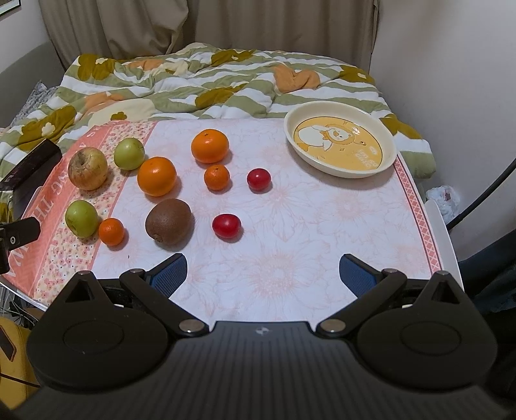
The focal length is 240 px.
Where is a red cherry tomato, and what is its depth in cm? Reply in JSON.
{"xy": [226, 226], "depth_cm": 27.9}
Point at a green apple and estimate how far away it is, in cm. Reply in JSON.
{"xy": [81, 219], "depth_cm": 25.7}
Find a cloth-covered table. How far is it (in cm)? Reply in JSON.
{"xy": [290, 226], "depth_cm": 30.5}
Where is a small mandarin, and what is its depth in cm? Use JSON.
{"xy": [111, 231], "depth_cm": 26.1}
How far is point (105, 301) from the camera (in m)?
0.060
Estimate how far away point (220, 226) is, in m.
0.281
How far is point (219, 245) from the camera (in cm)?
28.6
